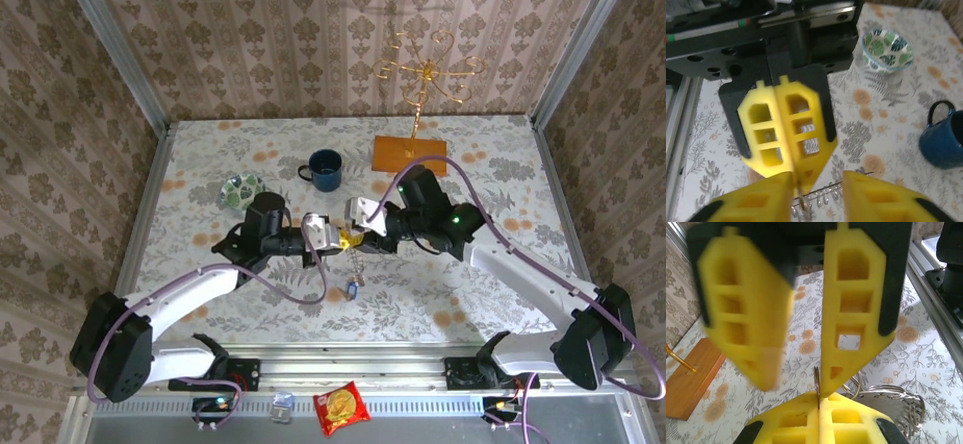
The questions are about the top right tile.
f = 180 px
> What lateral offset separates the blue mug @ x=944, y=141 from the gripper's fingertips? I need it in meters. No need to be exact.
Right by 0.21 metres.
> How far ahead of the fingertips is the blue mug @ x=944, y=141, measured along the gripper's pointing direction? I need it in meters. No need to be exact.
0.18 metres.
